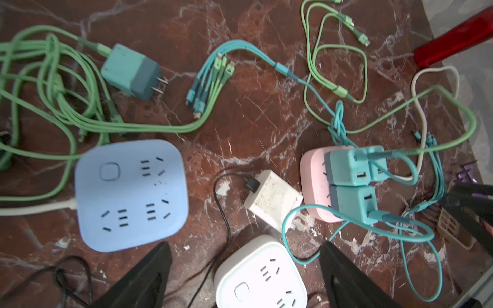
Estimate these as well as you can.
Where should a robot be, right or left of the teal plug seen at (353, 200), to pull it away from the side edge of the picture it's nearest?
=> left
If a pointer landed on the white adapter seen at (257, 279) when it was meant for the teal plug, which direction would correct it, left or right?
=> right
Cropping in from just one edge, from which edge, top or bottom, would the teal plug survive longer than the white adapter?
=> bottom
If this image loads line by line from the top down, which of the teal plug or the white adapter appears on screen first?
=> the teal plug
